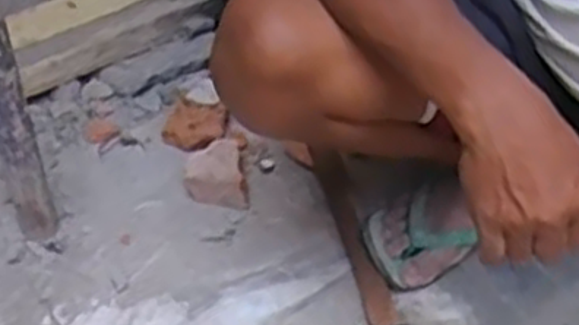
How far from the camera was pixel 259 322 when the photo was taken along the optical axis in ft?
3.164

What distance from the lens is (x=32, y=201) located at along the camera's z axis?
990 millimetres

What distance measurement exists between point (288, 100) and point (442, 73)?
0.141 metres

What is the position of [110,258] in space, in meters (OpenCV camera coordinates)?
(-0.199, 0.106, 1.027)

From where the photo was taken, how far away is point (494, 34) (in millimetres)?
863

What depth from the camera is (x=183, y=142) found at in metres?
1.144

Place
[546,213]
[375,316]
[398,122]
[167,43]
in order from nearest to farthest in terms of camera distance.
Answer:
[546,213], [398,122], [375,316], [167,43]

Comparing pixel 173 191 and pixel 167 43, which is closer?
pixel 173 191

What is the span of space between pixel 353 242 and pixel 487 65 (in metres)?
0.378

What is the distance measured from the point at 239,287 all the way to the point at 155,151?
239mm

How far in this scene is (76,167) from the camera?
44.85 inches

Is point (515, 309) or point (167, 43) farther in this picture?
point (167, 43)

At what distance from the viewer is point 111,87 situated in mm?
1223

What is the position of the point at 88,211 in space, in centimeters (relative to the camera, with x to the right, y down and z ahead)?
(-23.4, 5.7, 107.6)

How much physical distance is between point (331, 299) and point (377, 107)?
0.853 feet

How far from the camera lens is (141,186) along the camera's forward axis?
110.6cm

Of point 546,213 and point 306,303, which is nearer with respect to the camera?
point 546,213

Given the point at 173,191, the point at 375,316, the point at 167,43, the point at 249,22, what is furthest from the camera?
the point at 167,43

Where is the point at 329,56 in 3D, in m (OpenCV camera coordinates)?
(0.032, -0.086, 0.766)

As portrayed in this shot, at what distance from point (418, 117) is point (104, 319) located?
0.391 meters

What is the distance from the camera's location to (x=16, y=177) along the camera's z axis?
37.92 inches

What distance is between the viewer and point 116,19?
1.238m

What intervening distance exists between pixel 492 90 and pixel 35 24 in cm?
72.7
